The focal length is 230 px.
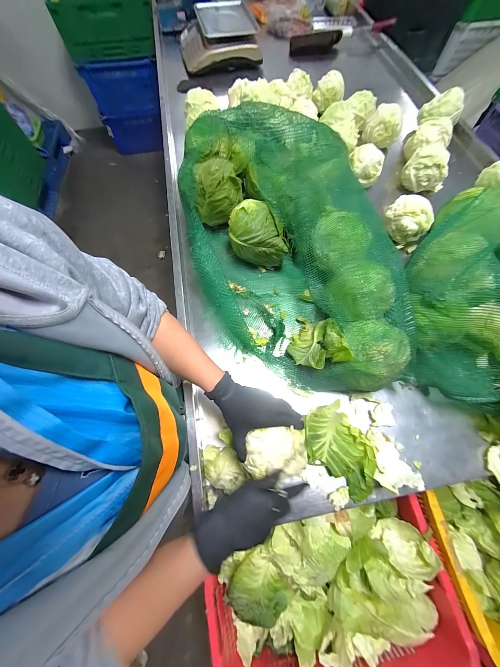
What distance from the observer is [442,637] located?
23.88 inches

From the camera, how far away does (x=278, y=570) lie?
24.87 inches

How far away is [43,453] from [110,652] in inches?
10.04

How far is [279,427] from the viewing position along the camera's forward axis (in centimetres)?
39.4

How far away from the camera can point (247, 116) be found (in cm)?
65.3

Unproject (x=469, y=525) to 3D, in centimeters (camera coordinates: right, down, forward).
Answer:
(66.0, 57.8, 69.4)

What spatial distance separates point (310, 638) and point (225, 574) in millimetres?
272

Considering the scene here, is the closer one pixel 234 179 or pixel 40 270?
pixel 40 270

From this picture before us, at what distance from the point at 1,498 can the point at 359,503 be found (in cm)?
54.7

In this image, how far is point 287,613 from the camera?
24.54 inches

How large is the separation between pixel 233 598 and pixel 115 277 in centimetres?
85.8

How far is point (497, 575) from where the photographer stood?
645mm

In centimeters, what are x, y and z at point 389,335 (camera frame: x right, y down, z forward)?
(27.0, 0.5, 44.6)

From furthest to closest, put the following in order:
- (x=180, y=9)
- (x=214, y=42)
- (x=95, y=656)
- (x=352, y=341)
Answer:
1. (x=180, y=9)
2. (x=214, y=42)
3. (x=352, y=341)
4. (x=95, y=656)

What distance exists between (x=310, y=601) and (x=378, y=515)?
31.0 centimetres

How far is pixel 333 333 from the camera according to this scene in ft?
1.606

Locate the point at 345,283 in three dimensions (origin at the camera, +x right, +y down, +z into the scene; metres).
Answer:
(0.209, -0.110, 0.502)

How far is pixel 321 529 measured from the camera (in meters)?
0.594

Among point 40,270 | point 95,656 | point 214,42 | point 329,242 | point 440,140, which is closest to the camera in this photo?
point 40,270

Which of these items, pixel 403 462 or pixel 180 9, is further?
pixel 180 9

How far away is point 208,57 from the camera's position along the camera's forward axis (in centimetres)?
114.2

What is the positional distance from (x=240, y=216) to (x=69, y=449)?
1.875 feet

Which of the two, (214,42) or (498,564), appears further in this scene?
(214,42)
